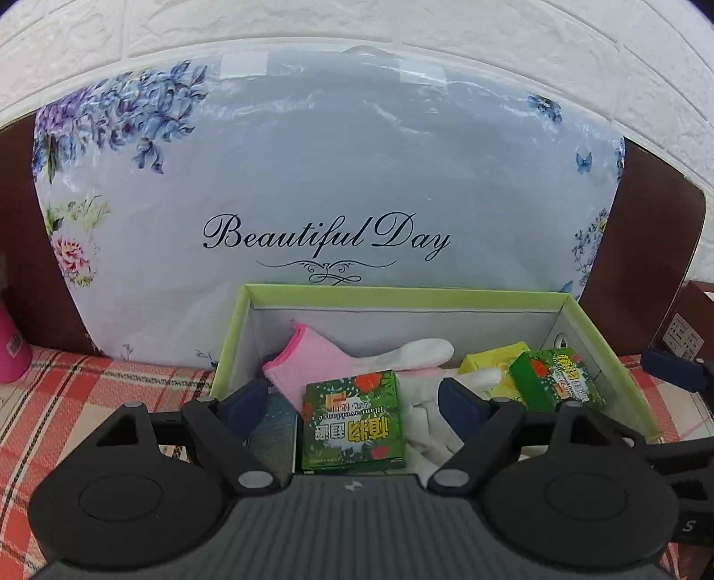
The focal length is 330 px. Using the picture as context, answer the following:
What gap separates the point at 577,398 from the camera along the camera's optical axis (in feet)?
0.623

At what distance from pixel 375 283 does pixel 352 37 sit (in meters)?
0.181

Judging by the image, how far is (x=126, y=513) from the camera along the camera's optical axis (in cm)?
4.2

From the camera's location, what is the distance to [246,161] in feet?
0.618

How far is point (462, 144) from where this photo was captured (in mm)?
191

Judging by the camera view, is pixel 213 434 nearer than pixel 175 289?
Yes

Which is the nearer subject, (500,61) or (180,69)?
(180,69)

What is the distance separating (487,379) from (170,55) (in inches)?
11.81

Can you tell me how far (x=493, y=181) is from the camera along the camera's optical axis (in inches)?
8.10

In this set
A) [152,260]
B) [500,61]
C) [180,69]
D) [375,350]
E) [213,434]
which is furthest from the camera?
[375,350]

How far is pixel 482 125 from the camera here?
0.600 ft

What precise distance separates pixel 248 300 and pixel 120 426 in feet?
0.524

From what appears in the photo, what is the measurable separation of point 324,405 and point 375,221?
12.6 centimetres

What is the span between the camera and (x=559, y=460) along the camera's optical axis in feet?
0.190

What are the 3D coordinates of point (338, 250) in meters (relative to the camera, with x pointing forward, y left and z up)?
(0.230, 0.010, 0.036)

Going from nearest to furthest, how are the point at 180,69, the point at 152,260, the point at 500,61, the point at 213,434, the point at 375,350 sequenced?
the point at 213,434 → the point at 180,69 → the point at 500,61 → the point at 152,260 → the point at 375,350

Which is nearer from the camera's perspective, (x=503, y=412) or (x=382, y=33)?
(x=503, y=412)

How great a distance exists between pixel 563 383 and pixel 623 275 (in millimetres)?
168

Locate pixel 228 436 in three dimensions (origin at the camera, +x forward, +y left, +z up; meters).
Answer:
(0.077, 0.032, -0.035)

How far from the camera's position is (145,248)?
0.214m

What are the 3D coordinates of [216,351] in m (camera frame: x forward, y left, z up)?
(0.281, 0.124, -0.045)

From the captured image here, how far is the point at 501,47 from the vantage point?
6.61 inches

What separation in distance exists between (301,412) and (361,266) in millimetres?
110
